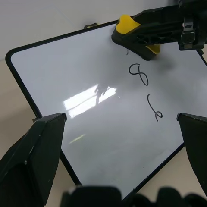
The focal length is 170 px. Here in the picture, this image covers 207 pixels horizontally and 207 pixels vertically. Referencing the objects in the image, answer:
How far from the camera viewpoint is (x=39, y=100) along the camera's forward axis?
0.564 feet

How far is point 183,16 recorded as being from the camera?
0.182 m

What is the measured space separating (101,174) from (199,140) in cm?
11.8

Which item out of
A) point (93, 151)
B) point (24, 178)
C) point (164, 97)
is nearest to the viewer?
point (24, 178)

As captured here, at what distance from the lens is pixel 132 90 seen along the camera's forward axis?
0.215 m

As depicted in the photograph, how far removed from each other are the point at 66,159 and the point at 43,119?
0.094m

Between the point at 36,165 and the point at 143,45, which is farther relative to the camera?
the point at 143,45

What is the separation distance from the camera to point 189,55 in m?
0.271

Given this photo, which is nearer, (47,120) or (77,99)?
(47,120)

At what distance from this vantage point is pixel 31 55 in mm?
182

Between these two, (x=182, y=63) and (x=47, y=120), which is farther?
(x=182, y=63)

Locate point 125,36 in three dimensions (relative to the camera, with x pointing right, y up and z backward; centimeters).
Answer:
(2.9, 8.7, -21.9)

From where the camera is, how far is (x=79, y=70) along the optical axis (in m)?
0.197

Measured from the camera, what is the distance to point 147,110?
0.214 m

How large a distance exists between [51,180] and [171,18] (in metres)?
0.205

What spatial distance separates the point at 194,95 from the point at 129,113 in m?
0.116

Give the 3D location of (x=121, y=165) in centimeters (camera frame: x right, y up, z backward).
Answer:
(2.0, -6.8, -18.3)

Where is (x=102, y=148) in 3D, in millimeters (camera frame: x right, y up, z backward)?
(-1, -48, -181)

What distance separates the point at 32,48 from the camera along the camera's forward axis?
7.27 inches

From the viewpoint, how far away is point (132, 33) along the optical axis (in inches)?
8.46

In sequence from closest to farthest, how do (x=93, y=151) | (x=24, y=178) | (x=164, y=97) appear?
(x=24, y=178), (x=93, y=151), (x=164, y=97)

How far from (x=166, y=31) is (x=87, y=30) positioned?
9.6 cm

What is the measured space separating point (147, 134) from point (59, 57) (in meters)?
0.137
